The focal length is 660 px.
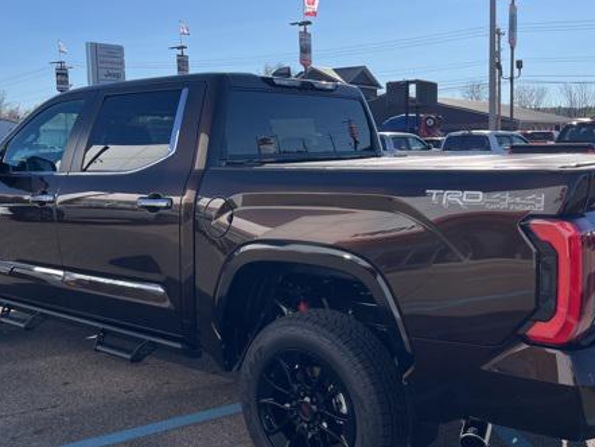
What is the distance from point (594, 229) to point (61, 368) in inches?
144

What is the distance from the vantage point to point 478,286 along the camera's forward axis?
93.0 inches

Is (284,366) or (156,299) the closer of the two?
(284,366)

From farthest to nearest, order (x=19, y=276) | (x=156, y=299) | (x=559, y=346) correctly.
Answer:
(x=19, y=276), (x=156, y=299), (x=559, y=346)

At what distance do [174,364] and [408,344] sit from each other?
2.52 meters

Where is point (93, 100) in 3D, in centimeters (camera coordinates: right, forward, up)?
(-124, 395, 75)

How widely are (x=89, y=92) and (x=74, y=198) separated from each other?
69 cm

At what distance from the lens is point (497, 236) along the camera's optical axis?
230cm

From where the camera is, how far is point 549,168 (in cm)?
227

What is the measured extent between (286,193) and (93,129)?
163 cm

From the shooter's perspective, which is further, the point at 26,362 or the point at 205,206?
the point at 26,362

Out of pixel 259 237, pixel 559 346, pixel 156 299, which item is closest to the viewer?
pixel 559 346

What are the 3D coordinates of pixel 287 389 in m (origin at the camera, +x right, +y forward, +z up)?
(-0.05, 3.00, -0.75)

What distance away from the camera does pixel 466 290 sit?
2395 millimetres

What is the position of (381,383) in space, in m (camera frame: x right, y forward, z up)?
(0.33, 2.63, -0.63)

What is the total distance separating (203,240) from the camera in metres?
3.18

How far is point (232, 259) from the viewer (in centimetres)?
305

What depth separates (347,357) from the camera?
2.67 m

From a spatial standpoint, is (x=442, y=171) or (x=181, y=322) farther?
(x=181, y=322)

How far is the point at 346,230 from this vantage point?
2666 millimetres

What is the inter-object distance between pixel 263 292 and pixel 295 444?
711mm

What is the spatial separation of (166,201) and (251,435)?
1204 mm

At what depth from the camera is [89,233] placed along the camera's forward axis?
12.2 feet
